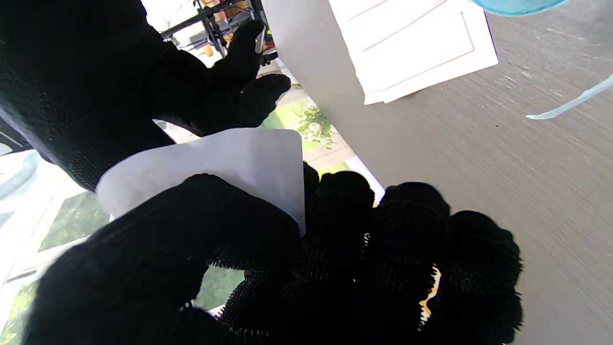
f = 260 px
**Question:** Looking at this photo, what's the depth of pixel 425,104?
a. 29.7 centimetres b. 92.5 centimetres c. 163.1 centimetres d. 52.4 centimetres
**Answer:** a. 29.7 centimetres

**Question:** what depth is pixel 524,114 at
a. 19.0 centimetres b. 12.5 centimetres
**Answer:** a. 19.0 centimetres

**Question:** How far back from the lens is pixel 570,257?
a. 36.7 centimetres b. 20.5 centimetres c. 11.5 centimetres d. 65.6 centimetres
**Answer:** b. 20.5 centimetres

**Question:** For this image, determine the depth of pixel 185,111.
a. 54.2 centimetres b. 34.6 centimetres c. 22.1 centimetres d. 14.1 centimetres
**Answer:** d. 14.1 centimetres

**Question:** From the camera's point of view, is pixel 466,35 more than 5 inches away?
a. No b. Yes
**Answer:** b. Yes

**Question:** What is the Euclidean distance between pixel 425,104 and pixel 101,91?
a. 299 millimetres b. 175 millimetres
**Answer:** a. 299 millimetres

